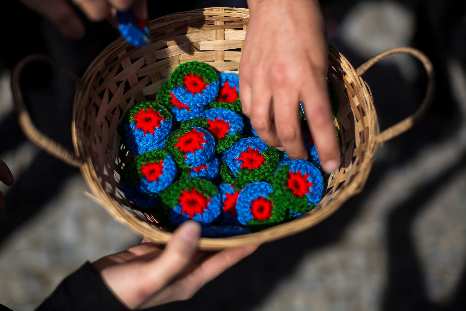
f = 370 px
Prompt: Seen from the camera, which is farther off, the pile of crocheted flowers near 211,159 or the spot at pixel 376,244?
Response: The spot at pixel 376,244 is more distant.

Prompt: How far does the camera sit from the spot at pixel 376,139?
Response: The camera is 12.7 in from the spot at pixel 376,139.

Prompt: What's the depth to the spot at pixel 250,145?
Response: Close to 15.1 in.

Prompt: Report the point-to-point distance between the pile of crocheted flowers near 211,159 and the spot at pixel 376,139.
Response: About 6.9 in.

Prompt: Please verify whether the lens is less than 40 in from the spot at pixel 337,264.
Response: Yes.

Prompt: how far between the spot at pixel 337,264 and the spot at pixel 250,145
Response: Around 10.1 in.

